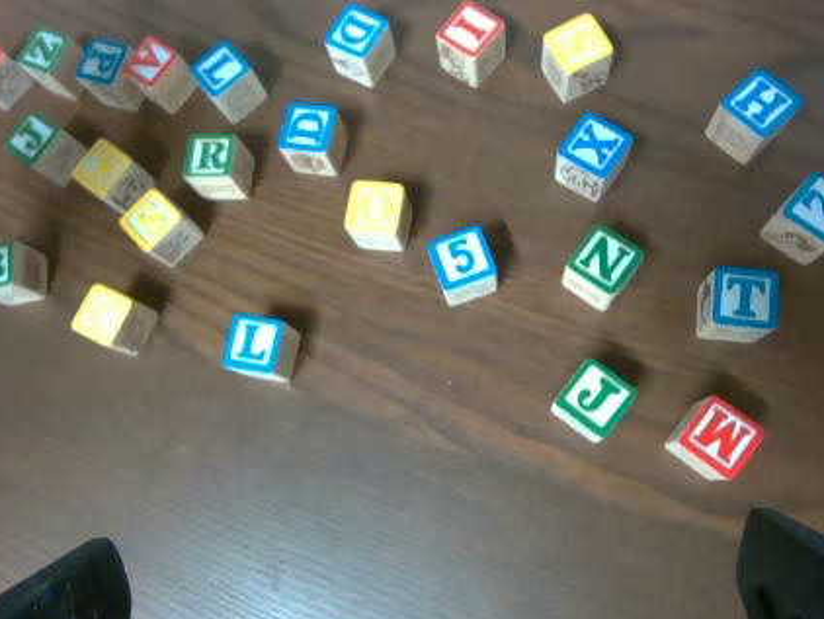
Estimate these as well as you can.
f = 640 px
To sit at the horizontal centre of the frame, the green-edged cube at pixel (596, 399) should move left.
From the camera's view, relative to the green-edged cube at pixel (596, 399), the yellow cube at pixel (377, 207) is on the left.
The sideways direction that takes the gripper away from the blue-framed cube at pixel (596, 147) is left.
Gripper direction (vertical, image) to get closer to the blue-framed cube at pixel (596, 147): up.
